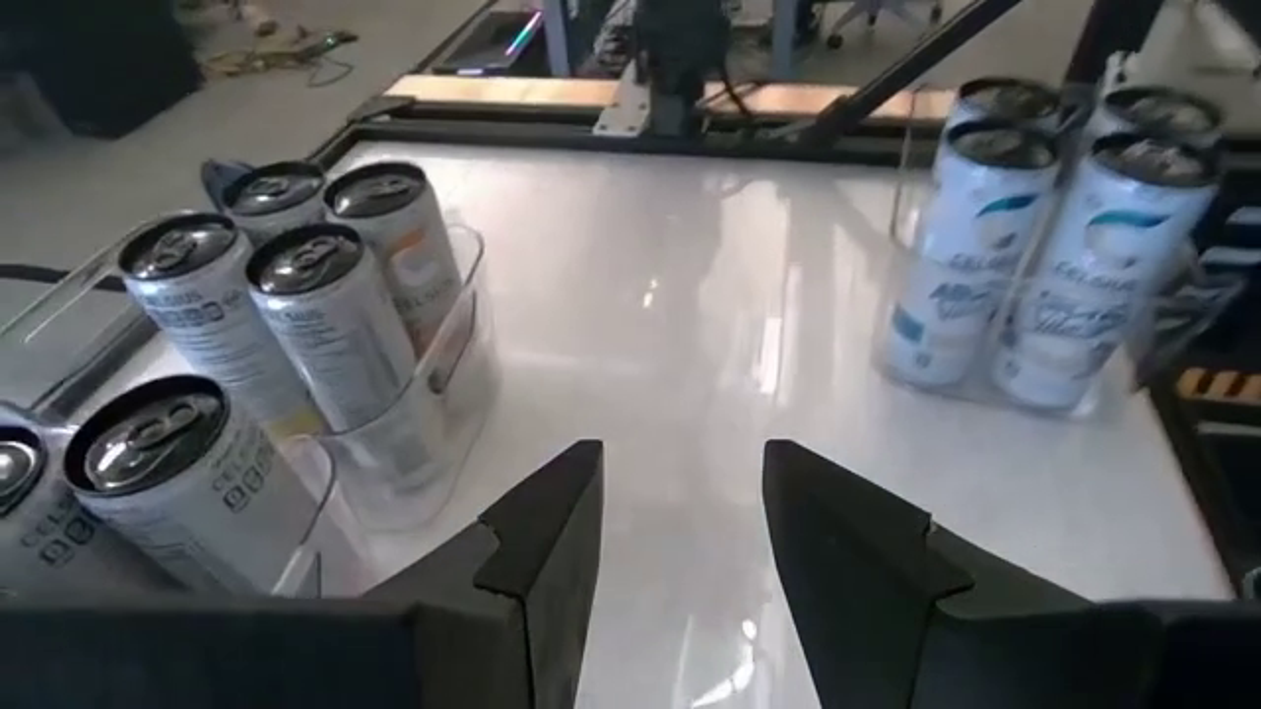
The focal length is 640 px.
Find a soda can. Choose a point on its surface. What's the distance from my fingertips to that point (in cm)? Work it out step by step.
Where the fingertips would meet: at (694, 471), depth ~ 11.0 cm
Soda can: at (383, 199), depth ~ 33.1 cm
Forward = object depth - fingertip depth = 33.1 - 11.0 = 22.1 cm
Right of the fingertips ~ -14.1 cm
Down from the fingertips ~ -10.2 cm
Distance = sqrt(forward**2 + right**2 + down**2) = sqrt(22.1**2 + (-14.1)**2 + (-10.2)**2) = 28.1 cm
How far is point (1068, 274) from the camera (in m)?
0.334
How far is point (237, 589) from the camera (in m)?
0.235
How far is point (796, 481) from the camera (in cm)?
9.0
